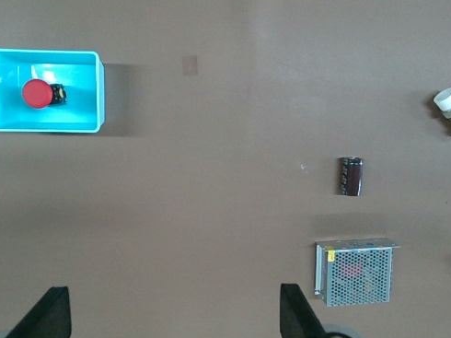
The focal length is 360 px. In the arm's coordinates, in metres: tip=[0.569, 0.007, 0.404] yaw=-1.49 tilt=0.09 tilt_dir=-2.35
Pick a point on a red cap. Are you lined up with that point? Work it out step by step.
Red cap: at (36, 92)
Where the gripper would land: (178, 158)
Error right in the picture ≈ -0.183 m
Error up in the picture ≈ 0.106 m
Picture right, in the arm's axes = (cos(yaw), sin(yaw)) = (cos(-1.49), sin(-1.49)) = (0.081, -0.997)
Picture up, in the arm's axes = (-sin(yaw), cos(yaw)) = (0.997, 0.081)
Move = error right × picture right + error up × picture up = -0.183 × (0.081, -0.997) + 0.106 × (0.997, 0.081) = (0.091, 0.191) m
Target = tip + move = (0.569, 0.007) + (0.091, 0.191) = (0.660, 0.198) m
Length of the move = √(0.091² + 0.191²) = 0.212 m
Lined up (within 0.02 m)? 0.212 ≥ 0.02, so no
